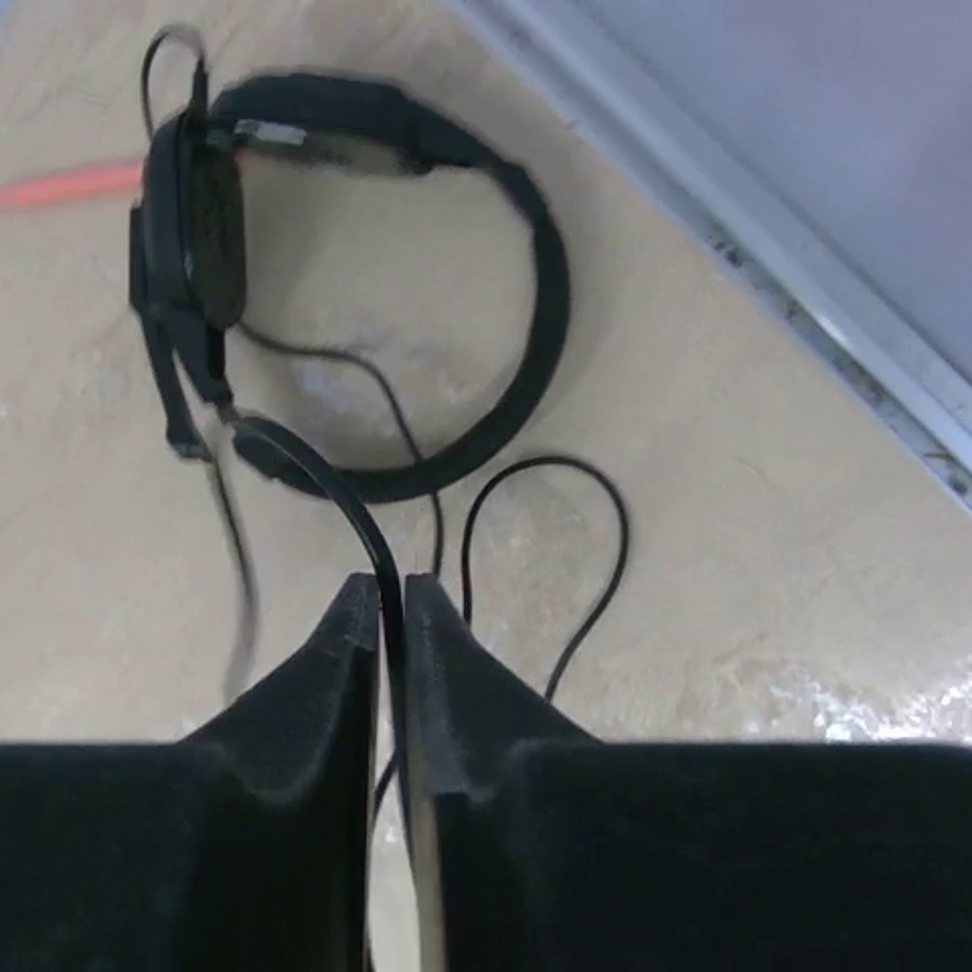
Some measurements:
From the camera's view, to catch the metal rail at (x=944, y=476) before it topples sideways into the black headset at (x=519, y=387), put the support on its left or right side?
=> left
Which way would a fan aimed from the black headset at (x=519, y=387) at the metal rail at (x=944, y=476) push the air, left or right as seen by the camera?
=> right
